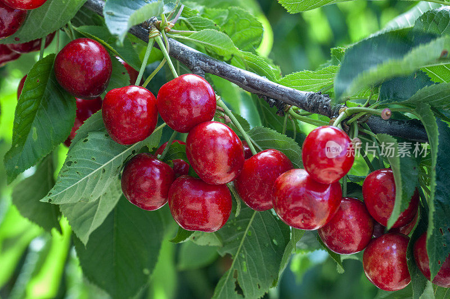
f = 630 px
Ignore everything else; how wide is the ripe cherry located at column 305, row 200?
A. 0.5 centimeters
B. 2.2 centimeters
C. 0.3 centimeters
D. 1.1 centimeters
B
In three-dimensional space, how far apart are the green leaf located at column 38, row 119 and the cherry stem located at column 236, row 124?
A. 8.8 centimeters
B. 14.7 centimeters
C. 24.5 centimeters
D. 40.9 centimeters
A
